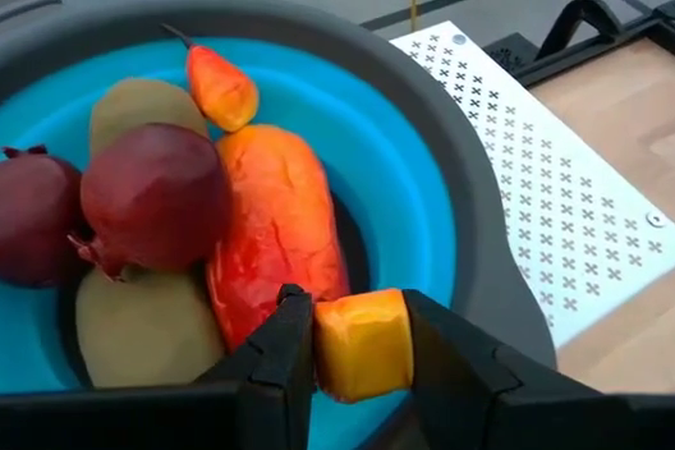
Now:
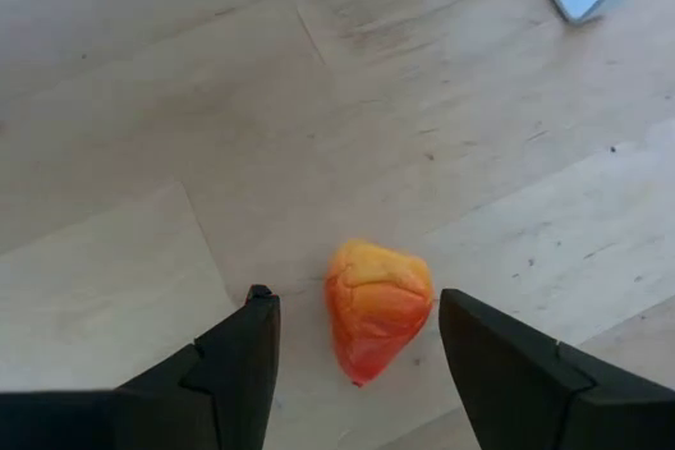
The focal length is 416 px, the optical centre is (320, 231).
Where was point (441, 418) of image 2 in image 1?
out of view
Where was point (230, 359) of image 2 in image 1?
on the gripper
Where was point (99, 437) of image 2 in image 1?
on the gripper
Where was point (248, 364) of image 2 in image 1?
on the gripper
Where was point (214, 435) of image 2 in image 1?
on the gripper
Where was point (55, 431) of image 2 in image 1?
on the gripper
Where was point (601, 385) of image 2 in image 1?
on the gripper
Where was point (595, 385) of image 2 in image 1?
on the gripper
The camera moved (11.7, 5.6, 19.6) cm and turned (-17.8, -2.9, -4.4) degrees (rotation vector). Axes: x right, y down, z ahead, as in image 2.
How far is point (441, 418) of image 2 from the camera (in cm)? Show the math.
In image 1: out of view, so can't triangulate
Depth by eye ≈ 11.2 cm
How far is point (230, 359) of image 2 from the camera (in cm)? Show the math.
In image 1: it moves with the camera, so can't triangulate
Depth by eye ≈ 6.8 cm
